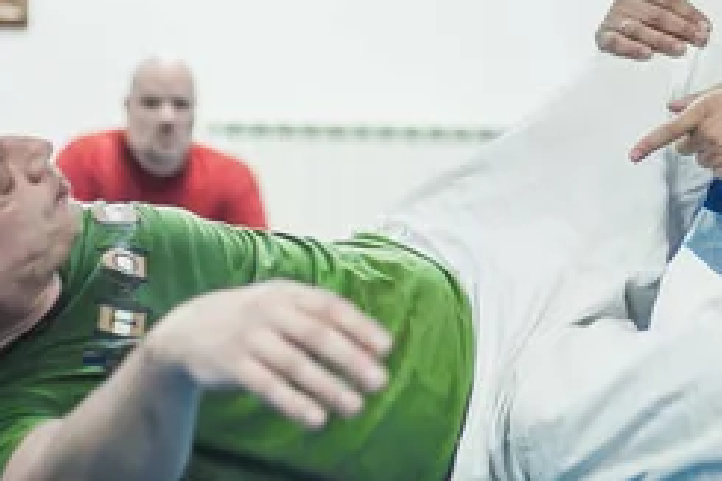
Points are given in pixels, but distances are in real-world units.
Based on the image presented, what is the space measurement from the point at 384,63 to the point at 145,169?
5.23 feet

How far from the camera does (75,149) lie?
6.77m

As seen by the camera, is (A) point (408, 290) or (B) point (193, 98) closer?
(A) point (408, 290)

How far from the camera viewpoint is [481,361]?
8.57 feet

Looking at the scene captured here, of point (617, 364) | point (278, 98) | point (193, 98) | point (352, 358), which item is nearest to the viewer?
point (352, 358)

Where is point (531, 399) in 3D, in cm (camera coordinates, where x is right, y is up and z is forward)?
(21, -19, 251)

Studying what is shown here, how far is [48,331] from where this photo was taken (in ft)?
7.85

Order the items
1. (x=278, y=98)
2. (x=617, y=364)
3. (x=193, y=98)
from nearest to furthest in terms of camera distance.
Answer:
(x=617, y=364), (x=193, y=98), (x=278, y=98)

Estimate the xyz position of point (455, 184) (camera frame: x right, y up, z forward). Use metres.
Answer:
(0.13, 0.08, 2.83)

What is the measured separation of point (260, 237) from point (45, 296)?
0.32 metres

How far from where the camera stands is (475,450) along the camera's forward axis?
102 inches

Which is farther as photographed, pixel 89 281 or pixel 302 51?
pixel 302 51

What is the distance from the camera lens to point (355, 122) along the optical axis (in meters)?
7.98

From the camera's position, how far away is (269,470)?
2542 millimetres

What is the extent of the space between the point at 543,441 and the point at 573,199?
0.41 meters

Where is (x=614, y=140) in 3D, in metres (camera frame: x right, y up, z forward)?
(0.34, 0.13, 2.77)

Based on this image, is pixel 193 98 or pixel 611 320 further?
pixel 193 98

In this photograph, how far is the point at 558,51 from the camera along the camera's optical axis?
817 cm

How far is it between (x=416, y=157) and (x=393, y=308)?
210 inches

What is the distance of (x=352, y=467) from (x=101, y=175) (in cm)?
422

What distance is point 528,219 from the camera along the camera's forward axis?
9.10 feet

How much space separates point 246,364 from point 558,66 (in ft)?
21.7

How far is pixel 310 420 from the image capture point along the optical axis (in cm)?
163
